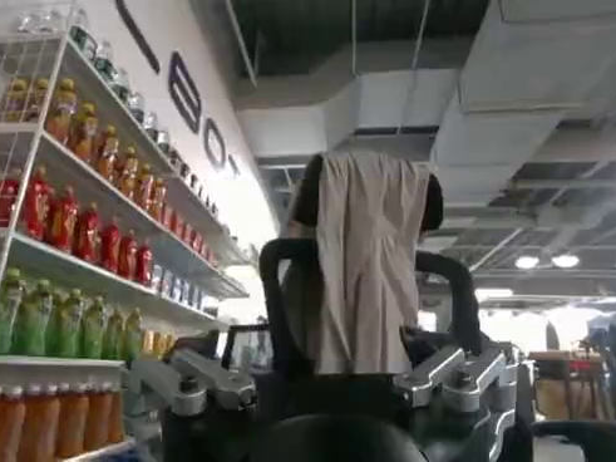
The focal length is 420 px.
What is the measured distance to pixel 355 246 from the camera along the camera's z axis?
0.471 m

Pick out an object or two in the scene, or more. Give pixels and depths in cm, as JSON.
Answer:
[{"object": "beige cloth", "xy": [370, 264], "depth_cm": 46.3}]

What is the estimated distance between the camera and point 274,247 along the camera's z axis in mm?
479

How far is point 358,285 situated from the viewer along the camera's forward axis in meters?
0.456

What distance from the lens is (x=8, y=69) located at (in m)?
0.640
